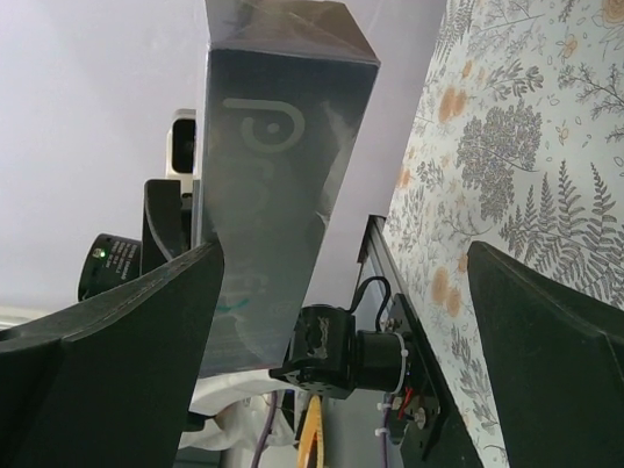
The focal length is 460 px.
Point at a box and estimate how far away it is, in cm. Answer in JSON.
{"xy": [292, 62], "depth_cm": 10.8}
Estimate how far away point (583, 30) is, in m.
0.313
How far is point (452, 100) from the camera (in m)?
0.534
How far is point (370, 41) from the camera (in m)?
0.689
